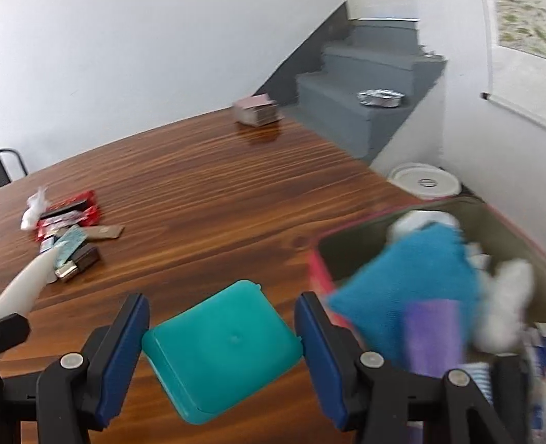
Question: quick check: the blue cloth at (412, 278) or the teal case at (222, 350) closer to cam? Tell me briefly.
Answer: That's the teal case.

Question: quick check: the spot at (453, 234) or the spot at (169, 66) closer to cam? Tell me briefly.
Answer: That's the spot at (453, 234).

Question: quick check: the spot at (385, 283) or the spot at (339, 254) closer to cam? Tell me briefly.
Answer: That's the spot at (385, 283).

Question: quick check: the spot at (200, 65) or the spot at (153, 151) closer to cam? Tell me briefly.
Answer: That's the spot at (153, 151).

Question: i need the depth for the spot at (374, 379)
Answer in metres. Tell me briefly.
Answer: I'd say 0.071 m.

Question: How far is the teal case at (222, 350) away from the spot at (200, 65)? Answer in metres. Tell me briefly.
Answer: It's about 1.949 m.

